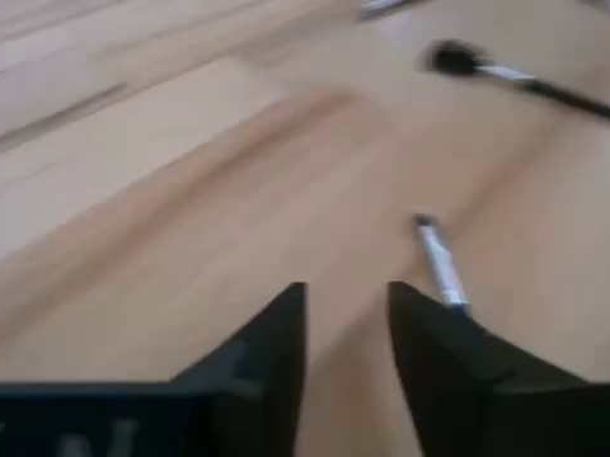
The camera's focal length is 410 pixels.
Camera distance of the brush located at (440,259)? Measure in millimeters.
That's 150mm.
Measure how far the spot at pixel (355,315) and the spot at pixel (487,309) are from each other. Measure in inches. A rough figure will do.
Roughly 2in.
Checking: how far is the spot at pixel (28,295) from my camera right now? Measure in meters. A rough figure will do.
I'd estimate 0.13m.
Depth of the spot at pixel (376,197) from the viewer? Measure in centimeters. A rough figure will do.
Approximately 17cm.
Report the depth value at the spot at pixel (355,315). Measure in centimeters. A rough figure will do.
I'd say 14cm.
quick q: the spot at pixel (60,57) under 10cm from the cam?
No.
